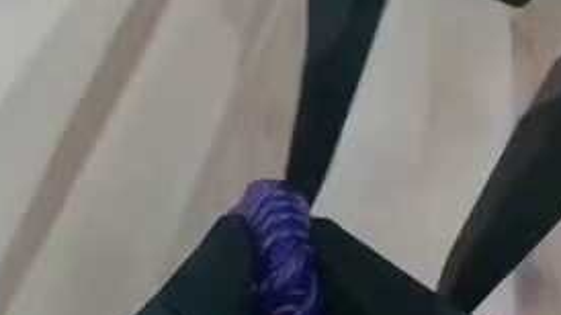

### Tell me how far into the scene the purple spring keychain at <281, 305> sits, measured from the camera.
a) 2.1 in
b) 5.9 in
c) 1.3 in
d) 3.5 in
d) 3.5 in

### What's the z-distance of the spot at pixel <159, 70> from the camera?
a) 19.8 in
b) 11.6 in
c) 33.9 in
b) 11.6 in

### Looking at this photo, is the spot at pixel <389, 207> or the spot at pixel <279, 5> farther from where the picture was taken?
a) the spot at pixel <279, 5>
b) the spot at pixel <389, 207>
a) the spot at pixel <279, 5>

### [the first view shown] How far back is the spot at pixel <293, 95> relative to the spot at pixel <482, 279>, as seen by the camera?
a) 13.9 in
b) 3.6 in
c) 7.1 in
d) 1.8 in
c) 7.1 in

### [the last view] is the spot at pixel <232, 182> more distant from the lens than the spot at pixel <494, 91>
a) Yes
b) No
b) No

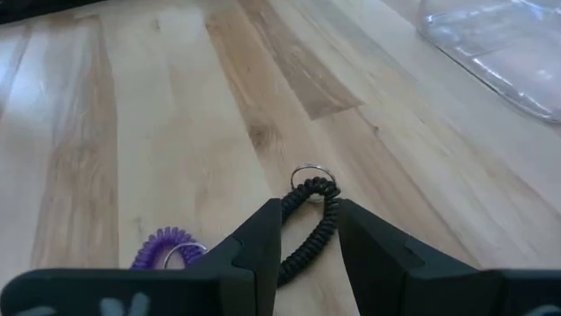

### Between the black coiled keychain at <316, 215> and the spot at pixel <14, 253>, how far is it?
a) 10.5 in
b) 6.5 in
b) 6.5 in

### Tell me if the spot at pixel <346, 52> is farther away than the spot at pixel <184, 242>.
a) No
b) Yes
b) Yes

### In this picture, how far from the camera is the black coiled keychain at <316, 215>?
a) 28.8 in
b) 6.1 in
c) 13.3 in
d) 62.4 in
b) 6.1 in

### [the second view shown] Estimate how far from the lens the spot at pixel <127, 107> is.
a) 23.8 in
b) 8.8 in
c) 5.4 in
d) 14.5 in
b) 8.8 in

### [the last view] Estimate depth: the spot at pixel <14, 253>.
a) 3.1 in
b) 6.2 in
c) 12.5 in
b) 6.2 in

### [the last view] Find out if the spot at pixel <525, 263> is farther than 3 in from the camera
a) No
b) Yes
b) Yes

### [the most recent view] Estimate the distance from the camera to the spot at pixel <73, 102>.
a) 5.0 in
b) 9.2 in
b) 9.2 in

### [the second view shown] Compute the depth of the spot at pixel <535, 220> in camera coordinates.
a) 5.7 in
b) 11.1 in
a) 5.7 in

